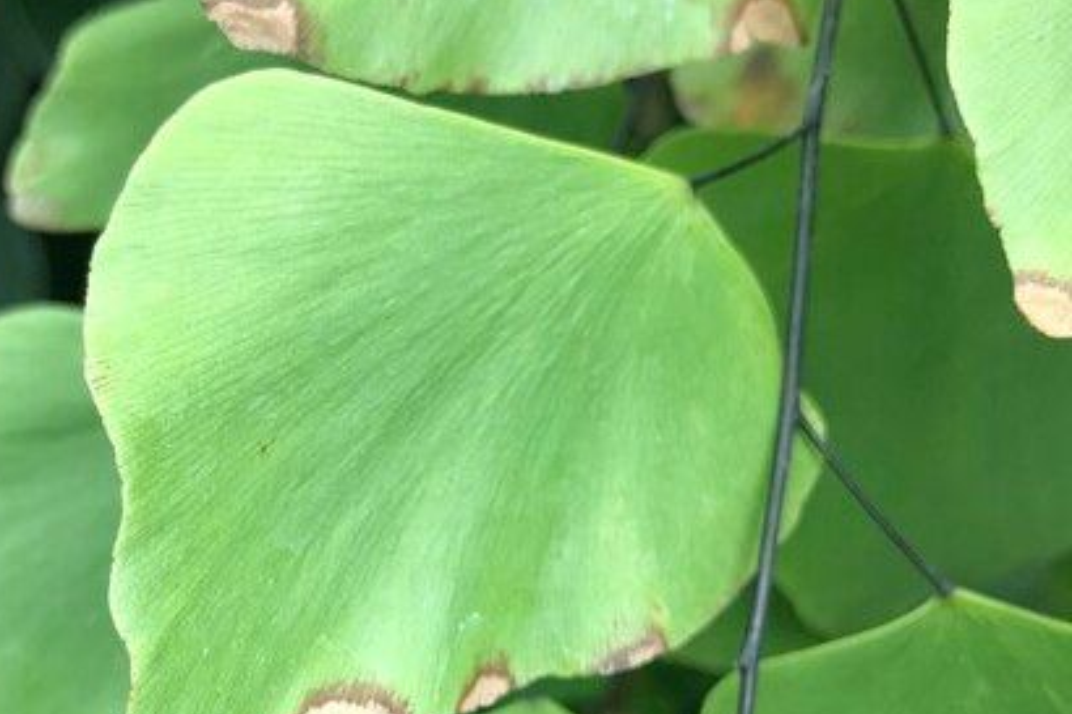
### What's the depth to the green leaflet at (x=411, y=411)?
I'd say 7.0 inches.

